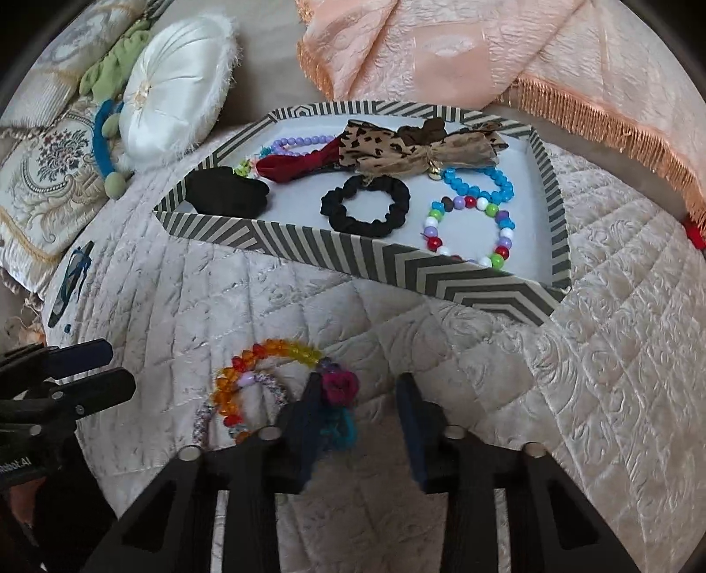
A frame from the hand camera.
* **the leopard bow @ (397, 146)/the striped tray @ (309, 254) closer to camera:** the striped tray
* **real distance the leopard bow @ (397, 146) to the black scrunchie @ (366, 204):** 59mm
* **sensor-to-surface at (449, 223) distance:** 171mm
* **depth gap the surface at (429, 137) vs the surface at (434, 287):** 69mm
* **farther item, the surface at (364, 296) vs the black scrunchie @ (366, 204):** the black scrunchie @ (366, 204)
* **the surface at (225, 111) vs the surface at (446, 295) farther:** the surface at (225, 111)
